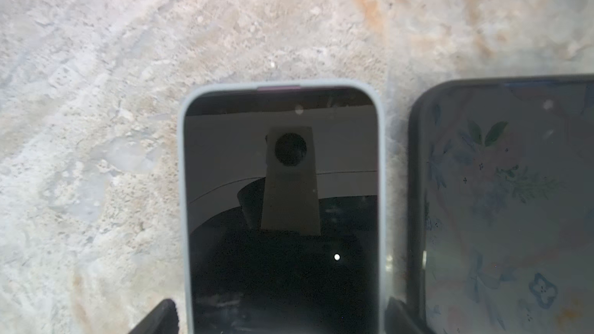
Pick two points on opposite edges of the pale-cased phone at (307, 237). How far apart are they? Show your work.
Physical size ≈ 7.3 cm
Edge pixels: (181, 239), (382, 237)
Size in the image = √((382 - 181)² + (239 - 237)²) = 201 px
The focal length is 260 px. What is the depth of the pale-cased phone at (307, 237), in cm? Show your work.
Depth = focal length × physical size / size in the image = 260 × 7.3 / 201 = 9.4 cm
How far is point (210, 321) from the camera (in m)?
0.10
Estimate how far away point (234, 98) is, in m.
0.09
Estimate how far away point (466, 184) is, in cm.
9.0
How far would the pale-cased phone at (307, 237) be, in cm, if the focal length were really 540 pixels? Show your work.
Depth = focal length × physical size / size in the image = 540 × 7.3 / 201 = 19.6 cm
